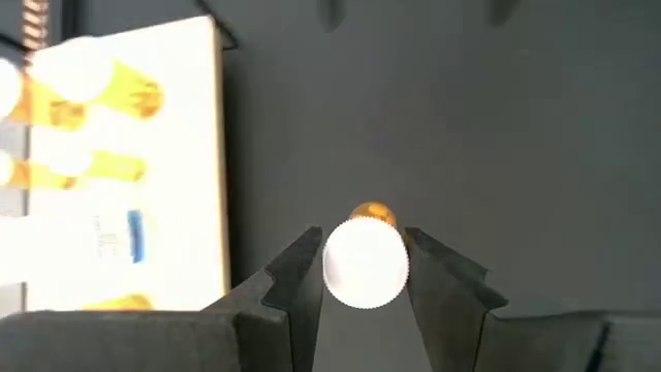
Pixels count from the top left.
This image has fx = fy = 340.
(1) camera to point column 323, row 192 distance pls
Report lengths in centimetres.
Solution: Somewhere near 31.4 centimetres.
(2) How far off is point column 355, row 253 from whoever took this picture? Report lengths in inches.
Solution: Roughly 4.1 inches.
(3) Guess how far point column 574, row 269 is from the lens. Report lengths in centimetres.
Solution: Point column 574, row 269 sits about 26.8 centimetres away.
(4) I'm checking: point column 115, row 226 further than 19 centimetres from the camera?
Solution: yes
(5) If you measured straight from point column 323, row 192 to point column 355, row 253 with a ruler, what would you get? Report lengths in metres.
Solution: Close to 0.212 metres.
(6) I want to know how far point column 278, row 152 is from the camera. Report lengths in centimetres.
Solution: About 32.6 centimetres from the camera.
